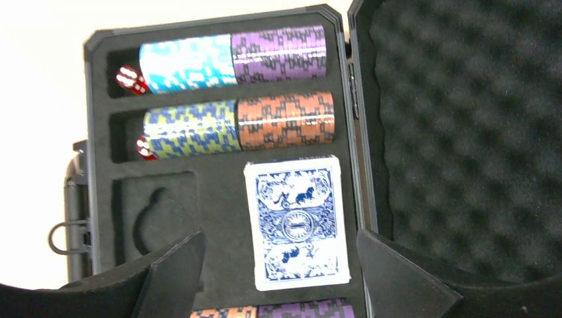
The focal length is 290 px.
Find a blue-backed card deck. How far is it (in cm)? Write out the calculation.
Pixel: (293, 187)
Edges: (291, 160), (302, 286)
Span in the image = √((302 - 291)² + (286 - 160)²) = 126 px
Real span ≈ 9.1 cm
Distance from the camera = focal length · real span / span in the image = 290 · 9.1 / 126 = 20.9 cm
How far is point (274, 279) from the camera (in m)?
0.21
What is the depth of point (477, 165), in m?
0.18
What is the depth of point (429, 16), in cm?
19.4
